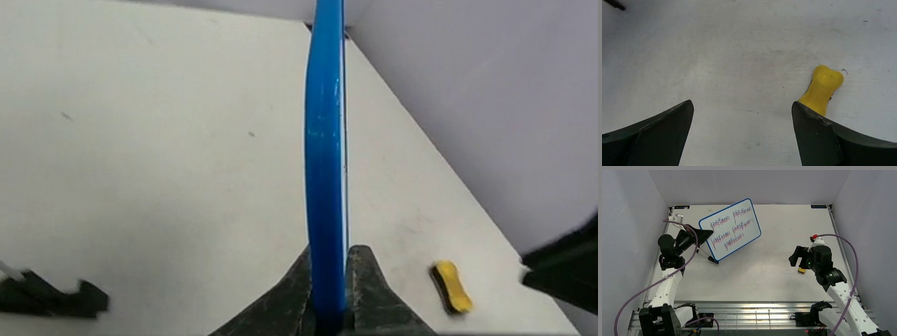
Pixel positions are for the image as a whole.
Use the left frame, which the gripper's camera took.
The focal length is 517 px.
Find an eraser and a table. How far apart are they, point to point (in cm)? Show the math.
Eraser: at (450, 286), depth: about 66.3 cm
Table: at (147, 166), depth: about 49.7 cm
Difference in the image plane: about 35.4 cm
Depth difference = 66.3 - 49.7 = 16.6 cm
Total distance = sqrt(difference in the image plane^2 + depth difference^2) = sqrt(35.4^2 + 16.6^2) = 39.1 cm
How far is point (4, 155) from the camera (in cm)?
41.3
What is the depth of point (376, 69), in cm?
100.5
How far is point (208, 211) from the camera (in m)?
0.513
